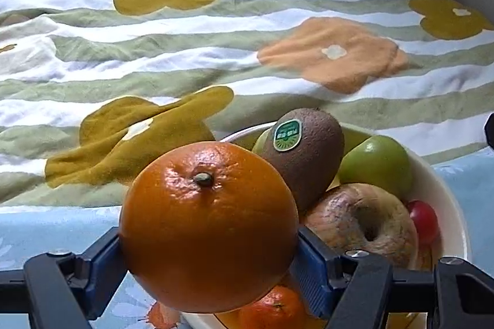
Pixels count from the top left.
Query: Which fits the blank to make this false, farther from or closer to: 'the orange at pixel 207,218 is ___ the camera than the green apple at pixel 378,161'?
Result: farther from
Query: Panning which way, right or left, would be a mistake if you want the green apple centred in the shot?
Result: left
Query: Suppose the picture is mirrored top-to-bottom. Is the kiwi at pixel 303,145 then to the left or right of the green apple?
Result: left
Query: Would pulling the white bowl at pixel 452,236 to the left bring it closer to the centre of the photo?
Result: yes
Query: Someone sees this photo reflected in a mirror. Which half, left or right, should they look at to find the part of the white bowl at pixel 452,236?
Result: left
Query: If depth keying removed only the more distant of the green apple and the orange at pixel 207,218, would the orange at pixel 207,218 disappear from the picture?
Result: no
